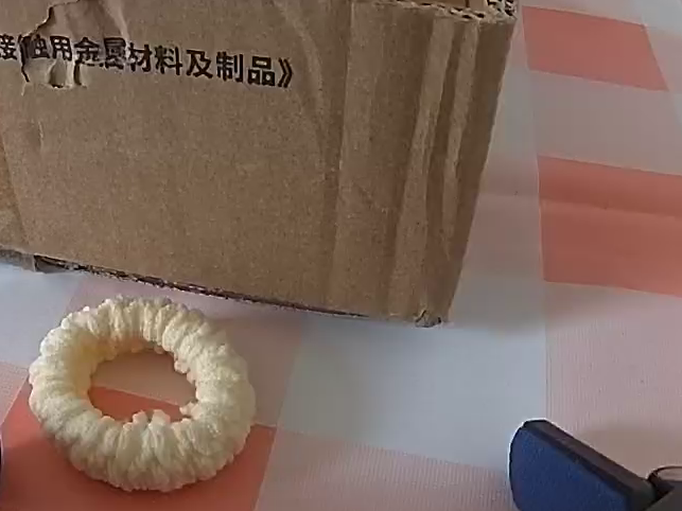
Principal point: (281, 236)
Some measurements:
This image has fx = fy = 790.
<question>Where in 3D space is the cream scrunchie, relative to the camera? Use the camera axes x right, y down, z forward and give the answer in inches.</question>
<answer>(-0.8, 1.5, 5.5)</answer>
